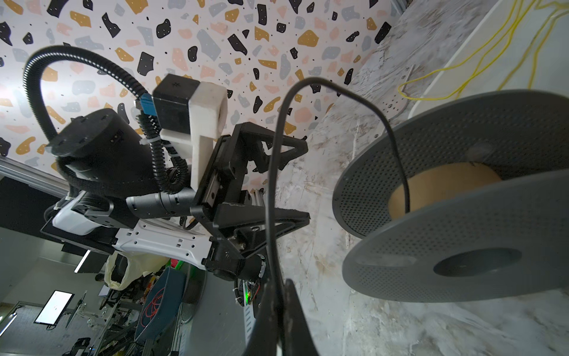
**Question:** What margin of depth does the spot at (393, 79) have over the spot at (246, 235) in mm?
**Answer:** 269

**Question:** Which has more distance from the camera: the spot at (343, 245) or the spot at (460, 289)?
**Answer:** spot at (343, 245)

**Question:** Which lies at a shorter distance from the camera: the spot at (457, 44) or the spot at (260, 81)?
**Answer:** spot at (457, 44)

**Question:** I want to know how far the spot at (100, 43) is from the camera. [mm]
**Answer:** 513

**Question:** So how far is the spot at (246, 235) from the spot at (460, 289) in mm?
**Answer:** 208

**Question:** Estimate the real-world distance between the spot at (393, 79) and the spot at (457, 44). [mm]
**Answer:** 114

